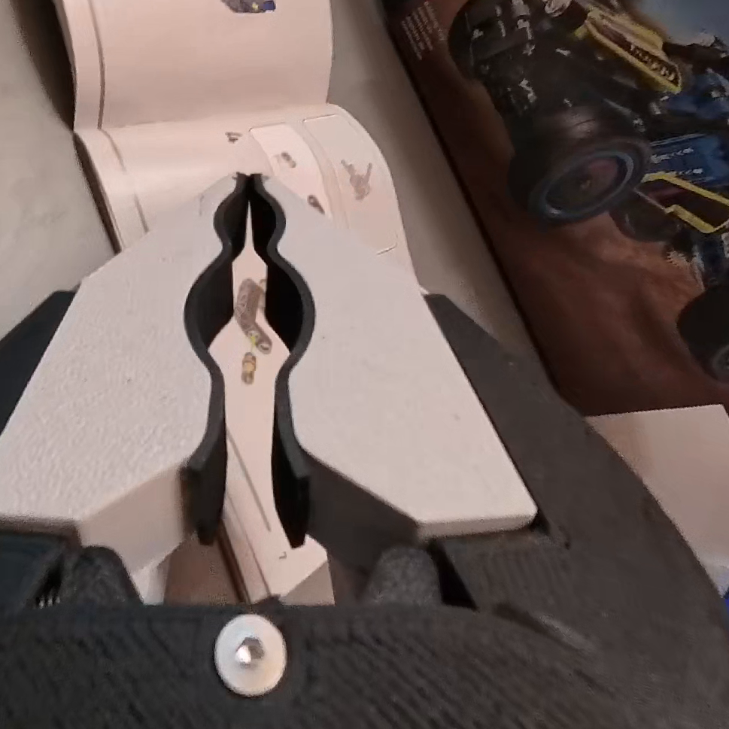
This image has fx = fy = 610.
3D dist the spot at (351, 41) to the spot at (28, 541) (millimeters): 237
the spot at (32, 162) distance from viewpoint (millimeters): 139
farther-by the spot at (566, 187) vs the spot at (722, 162) (millimeters): 32
shallower of the spot at (28, 541) and the spot at (351, 41): spot at (28, 541)
3D dist the spot at (32, 162) to the spot at (101, 308) (millimeters): 84
distance from camera to the spot at (480, 520) (millimeters): 72
